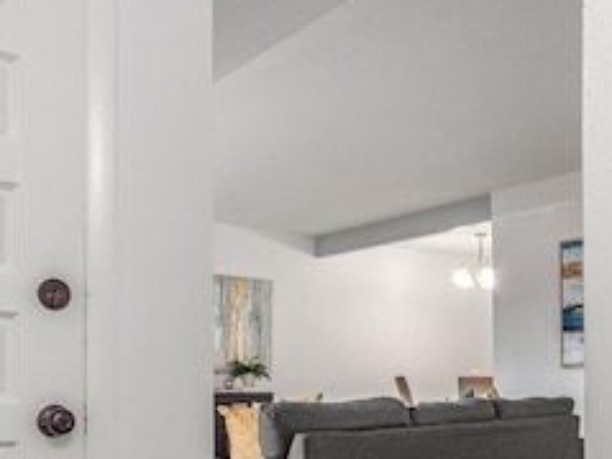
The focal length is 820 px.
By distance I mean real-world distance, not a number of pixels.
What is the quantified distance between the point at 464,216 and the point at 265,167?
188 centimetres

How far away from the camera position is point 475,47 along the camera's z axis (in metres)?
3.82

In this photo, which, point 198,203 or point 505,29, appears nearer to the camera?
point 198,203

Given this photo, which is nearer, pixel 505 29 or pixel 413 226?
pixel 505 29

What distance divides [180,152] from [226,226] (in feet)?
19.8

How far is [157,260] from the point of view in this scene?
1.82 meters

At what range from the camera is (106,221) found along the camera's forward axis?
1765 millimetres

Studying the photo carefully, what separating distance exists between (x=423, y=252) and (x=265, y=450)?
248 inches

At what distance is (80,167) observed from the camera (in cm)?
178

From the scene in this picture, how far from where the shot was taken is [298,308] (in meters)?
8.27

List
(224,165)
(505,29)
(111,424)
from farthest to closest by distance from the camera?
(224,165) > (505,29) > (111,424)

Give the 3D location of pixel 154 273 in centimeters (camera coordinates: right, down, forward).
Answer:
(-32, 10, 182)

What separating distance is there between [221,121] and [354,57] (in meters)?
1.25

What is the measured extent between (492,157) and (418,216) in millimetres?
1742

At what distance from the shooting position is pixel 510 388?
6278 millimetres

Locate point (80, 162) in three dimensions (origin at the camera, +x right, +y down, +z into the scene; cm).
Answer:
(-46, -13, 178)

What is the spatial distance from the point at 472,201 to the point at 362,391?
8.98 ft

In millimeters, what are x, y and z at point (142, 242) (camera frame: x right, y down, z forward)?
(-346, 37, 1805)

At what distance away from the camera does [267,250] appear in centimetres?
815

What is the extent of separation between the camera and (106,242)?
1.76 m

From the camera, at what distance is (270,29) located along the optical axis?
283 cm

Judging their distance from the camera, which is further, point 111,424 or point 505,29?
point 505,29

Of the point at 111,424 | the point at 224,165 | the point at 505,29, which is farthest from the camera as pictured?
the point at 224,165
